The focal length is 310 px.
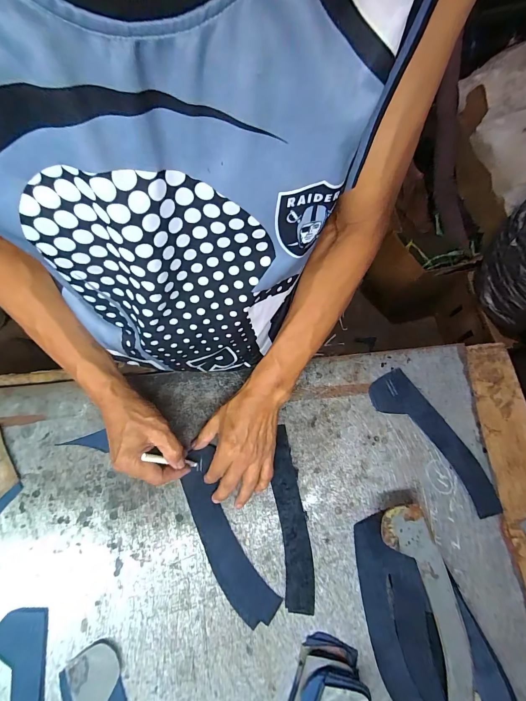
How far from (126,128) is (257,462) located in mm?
338

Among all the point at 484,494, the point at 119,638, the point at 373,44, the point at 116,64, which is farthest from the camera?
the point at 484,494

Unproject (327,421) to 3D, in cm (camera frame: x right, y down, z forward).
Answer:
(9.5, 10.4, 44.6)

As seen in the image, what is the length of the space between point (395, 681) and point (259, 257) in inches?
20.15

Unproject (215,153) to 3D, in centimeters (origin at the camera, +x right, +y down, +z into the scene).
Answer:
(-2.8, -11.7, 18.1)

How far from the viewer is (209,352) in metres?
0.357

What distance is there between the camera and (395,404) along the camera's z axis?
45.1cm

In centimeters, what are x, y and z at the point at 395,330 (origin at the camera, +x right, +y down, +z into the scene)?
(60.9, -9.1, 139.9)

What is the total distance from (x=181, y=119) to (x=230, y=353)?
0.811 feet

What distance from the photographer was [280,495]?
41.5 cm

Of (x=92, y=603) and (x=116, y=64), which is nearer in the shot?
(x=116, y=64)

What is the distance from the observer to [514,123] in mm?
1170

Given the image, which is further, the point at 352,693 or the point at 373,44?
the point at 352,693

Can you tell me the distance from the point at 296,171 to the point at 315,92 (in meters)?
0.043

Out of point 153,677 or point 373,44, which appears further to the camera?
point 153,677

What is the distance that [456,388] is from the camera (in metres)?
0.455

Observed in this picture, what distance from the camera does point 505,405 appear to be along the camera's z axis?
456mm

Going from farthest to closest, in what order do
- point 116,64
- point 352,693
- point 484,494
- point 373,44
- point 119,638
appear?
point 484,494 → point 119,638 → point 352,693 → point 373,44 → point 116,64

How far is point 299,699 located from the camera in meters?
0.345

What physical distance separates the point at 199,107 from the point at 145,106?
27 millimetres

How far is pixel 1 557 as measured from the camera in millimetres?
388

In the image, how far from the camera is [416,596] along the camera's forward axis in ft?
1.198

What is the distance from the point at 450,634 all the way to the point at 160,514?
37.3 centimetres
